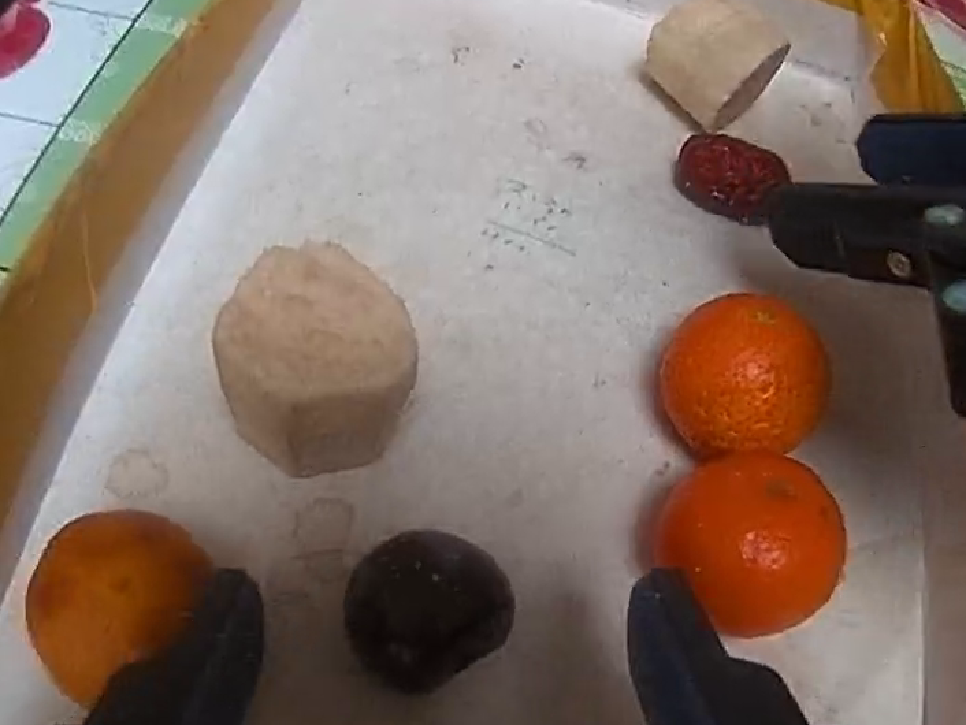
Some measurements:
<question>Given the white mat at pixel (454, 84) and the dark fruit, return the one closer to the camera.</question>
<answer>dark fruit</answer>
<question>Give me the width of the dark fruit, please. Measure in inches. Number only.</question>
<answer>1</answer>
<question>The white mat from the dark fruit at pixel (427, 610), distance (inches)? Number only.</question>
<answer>6</answer>
